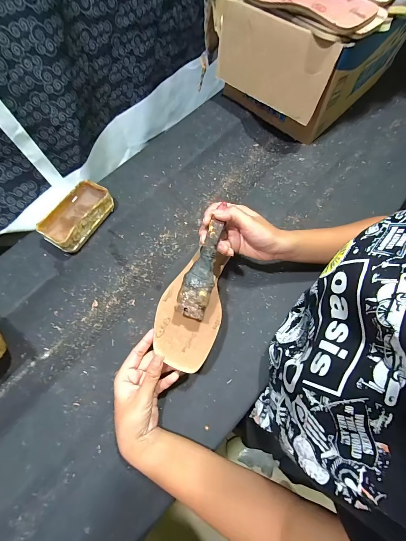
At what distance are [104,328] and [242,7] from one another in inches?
22.87

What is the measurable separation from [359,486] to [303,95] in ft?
1.735

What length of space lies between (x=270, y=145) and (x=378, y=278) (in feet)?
1.509

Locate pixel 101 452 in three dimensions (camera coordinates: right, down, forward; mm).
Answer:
(-135, 242, 345)

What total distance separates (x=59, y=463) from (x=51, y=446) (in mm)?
23

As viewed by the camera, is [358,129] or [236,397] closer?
[236,397]

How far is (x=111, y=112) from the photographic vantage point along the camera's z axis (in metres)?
0.617

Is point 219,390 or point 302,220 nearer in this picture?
point 219,390

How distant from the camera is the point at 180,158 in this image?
0.529 meters

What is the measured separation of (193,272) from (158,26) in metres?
0.614

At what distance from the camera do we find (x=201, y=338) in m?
0.338

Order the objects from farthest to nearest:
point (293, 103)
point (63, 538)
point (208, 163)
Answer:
point (208, 163) > point (293, 103) > point (63, 538)

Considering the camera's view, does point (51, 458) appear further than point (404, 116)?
No

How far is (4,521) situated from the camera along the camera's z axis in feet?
1.045

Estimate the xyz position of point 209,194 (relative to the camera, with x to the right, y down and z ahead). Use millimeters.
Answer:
(14, -156, 531)

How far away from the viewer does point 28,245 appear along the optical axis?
46.1 cm

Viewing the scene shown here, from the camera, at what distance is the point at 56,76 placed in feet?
1.504

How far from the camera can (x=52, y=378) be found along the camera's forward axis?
38.5 centimetres

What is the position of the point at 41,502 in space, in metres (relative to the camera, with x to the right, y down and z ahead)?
(-0.204, 0.292, 0.327)

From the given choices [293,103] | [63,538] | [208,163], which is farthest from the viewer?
[208,163]

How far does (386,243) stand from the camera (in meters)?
0.232

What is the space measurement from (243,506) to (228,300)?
0.249 m

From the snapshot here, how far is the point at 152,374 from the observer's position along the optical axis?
1.051 feet
